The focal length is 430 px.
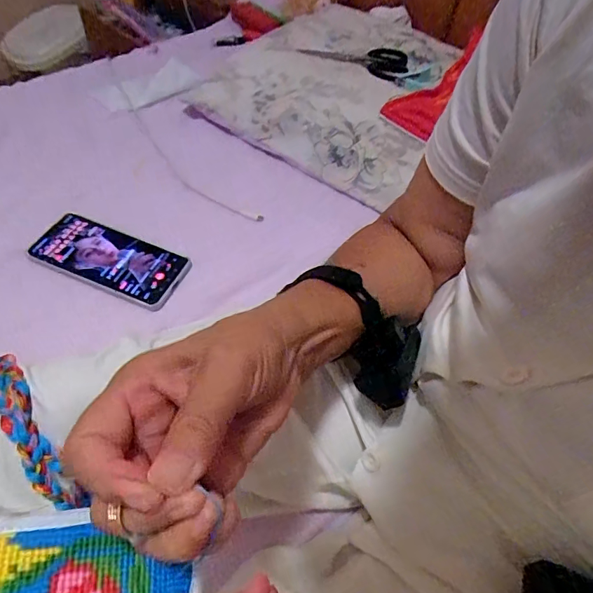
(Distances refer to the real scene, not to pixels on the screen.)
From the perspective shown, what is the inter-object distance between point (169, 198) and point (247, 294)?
192mm

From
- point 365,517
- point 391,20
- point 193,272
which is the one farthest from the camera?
point 391,20

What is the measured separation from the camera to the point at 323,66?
0.692 meters

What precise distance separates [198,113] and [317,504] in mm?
574

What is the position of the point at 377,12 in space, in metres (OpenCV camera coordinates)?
(0.163, -0.573, 0.871)

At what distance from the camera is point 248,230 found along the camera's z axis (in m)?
0.544

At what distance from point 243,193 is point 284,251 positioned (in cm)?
12.0

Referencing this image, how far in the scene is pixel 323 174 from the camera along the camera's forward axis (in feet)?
2.022

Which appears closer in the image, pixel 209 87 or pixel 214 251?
pixel 214 251

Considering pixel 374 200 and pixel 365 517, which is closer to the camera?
pixel 365 517

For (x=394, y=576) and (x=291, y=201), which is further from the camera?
(x=291, y=201)

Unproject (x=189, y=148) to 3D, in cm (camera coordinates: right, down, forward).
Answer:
(-14.9, -20.7, 60.3)

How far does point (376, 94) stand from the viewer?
0.656m

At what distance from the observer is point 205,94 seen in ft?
2.188

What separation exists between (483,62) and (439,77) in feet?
1.586

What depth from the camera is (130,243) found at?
0.496 meters

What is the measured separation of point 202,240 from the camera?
1.719ft

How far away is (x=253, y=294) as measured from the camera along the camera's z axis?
476 mm

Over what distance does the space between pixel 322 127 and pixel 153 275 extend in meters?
0.324

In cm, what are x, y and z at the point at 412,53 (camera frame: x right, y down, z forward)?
(19.8, -41.4, 73.6)

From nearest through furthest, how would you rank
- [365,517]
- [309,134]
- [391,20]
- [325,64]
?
[365,517] < [309,134] < [325,64] < [391,20]

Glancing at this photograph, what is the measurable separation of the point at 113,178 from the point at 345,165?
31.5 cm

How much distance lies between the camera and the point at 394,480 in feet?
0.994
